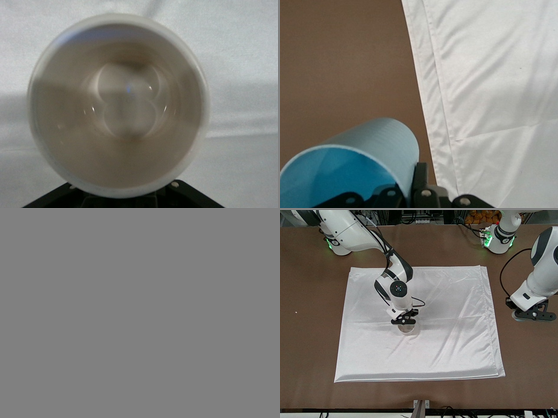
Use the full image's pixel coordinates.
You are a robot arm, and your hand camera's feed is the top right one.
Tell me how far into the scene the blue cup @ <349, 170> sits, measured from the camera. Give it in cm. It's roughly 19.1 centimetres from the lens.
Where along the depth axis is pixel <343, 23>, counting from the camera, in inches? The camera is 18.8 inches from pixel <343, 23>.
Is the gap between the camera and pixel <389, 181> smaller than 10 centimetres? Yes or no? no
